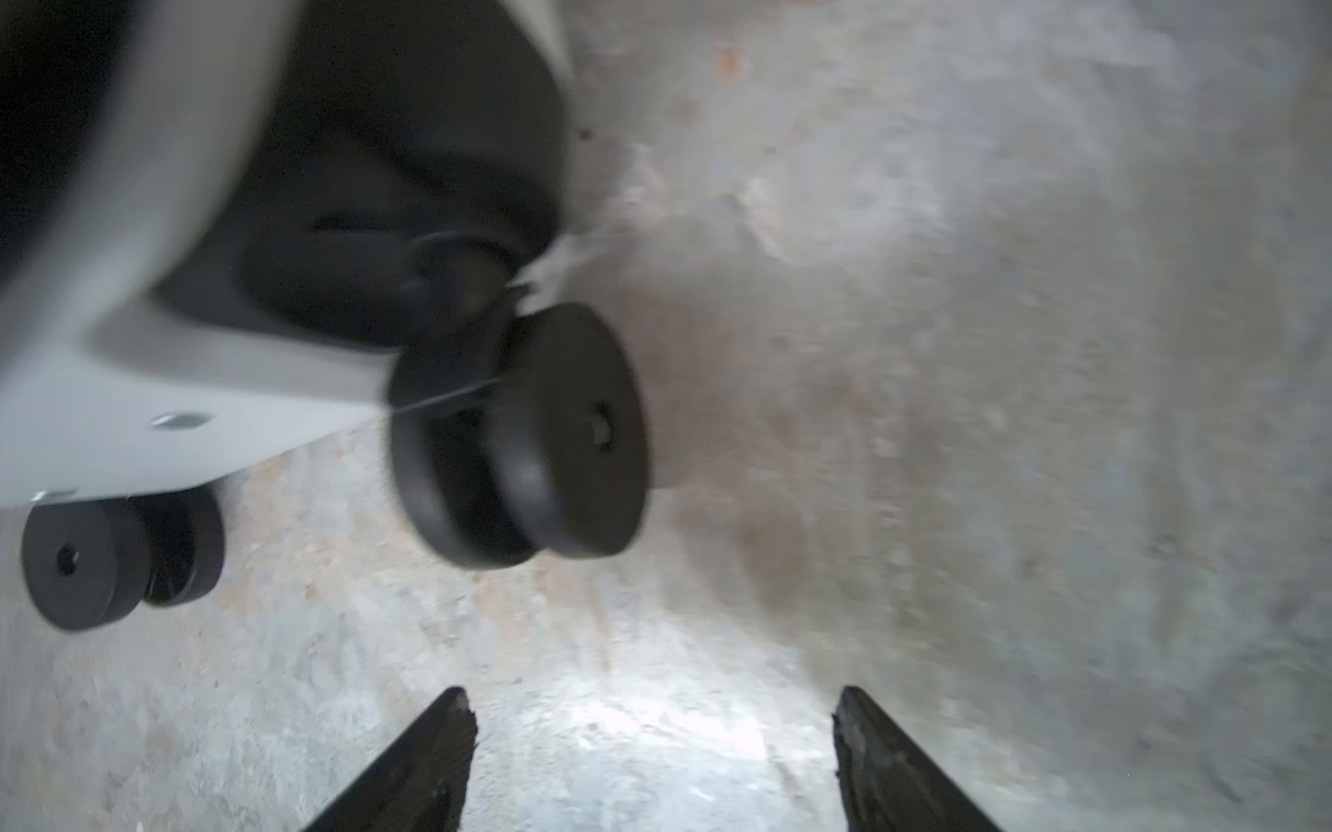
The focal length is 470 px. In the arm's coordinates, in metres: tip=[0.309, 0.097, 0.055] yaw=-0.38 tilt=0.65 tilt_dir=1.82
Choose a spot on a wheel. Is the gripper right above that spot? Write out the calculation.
Wheel: at (556, 439)
Where the gripper would land: (699, 640)
Offset right in the picture ≈ -0.012 m
Offset up in the picture ≈ 0.052 m
Picture right, in the arm's axes = (cos(yaw), sin(yaw)) = (cos(-0.38), sin(-0.38)) = (0.929, -0.371)
Picture up, in the arm's axes = (-sin(yaw), cos(yaw)) = (0.371, 0.929)
Move = offset right × picture right + offset up × picture up = -0.012 × (0.929, -0.371) + 0.052 × (0.371, 0.929) = (0.008, 0.053) m
Target = tip + move = (0.309, 0.097) + (0.008, 0.053) = (0.317, 0.150) m
Length of the move = √(0.008² + 0.053²) = 0.054 m
Lined up (within 0.02 m)? 0.054 ≥ 0.02, so no
